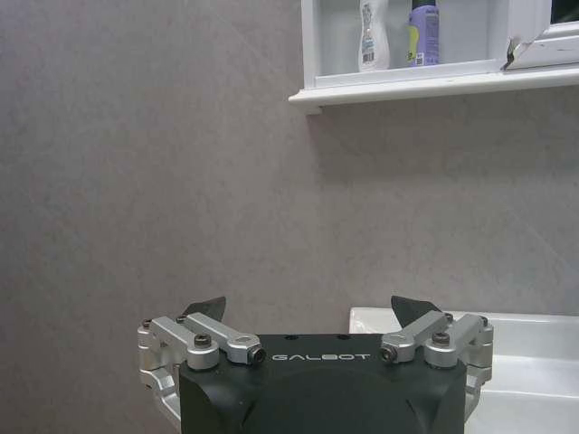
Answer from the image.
Query: How far away does the point at x=399, y=42 sit from the point where this was shot? Roughly is fine.
Result: 0.59 m
Query: From the camera's viewpoint, is the point at x=519, y=183 closer in than the point at x=114, y=412?
Result: Yes
Query: Which is further into the scene, the point at x=488, y=417 or the point at x=328, y=24?
Result: The point at x=328, y=24
Query: If I'm looking through this camera, how far away is the point at x=506, y=369? Roughly is fine.
Result: 0.57 m
